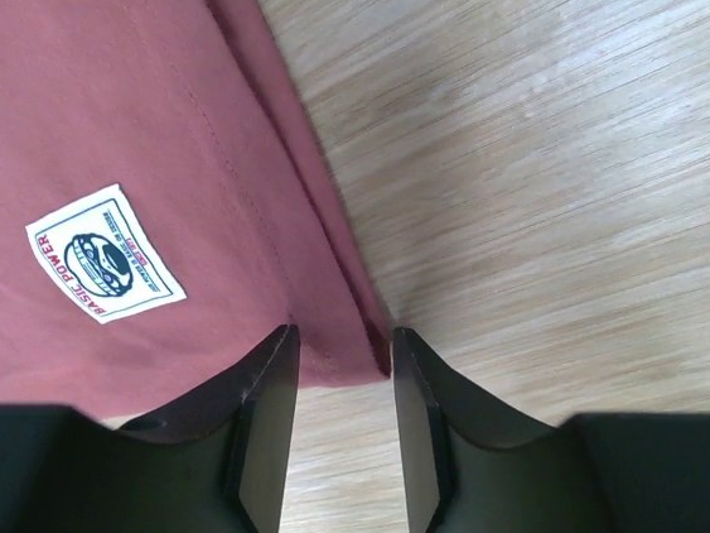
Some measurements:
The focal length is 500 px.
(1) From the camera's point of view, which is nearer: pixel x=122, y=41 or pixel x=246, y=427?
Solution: That's pixel x=246, y=427.
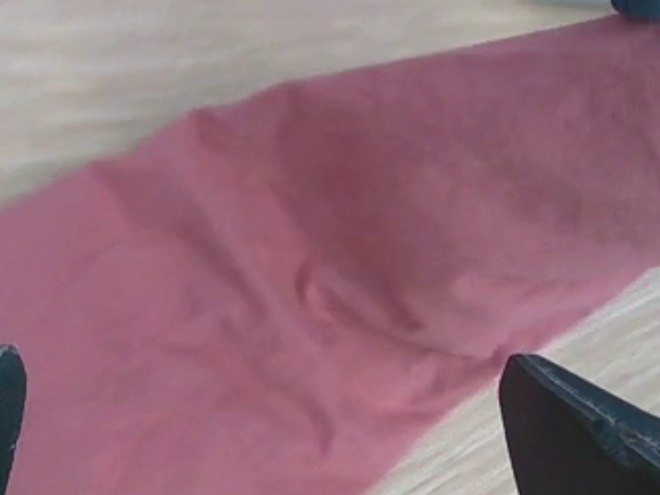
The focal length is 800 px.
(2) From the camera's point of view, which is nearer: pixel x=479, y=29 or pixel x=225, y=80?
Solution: That's pixel x=225, y=80.
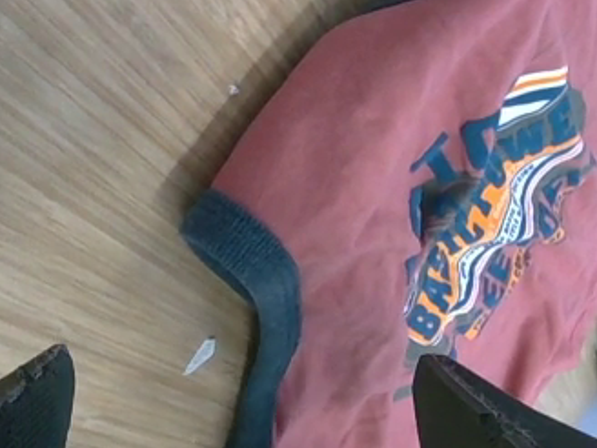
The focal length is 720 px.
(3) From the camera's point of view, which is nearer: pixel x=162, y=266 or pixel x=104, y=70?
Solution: That's pixel x=104, y=70.
